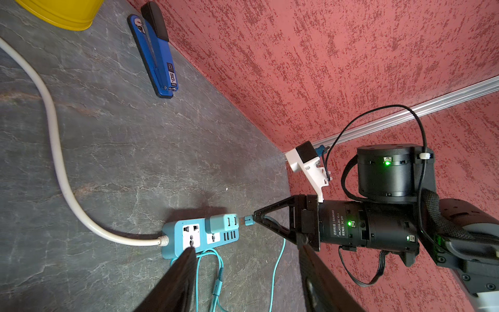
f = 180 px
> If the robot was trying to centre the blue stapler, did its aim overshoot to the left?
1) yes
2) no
2)
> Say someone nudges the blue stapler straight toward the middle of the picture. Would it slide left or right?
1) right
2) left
1)
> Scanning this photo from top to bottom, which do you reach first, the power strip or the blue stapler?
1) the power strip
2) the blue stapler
2)
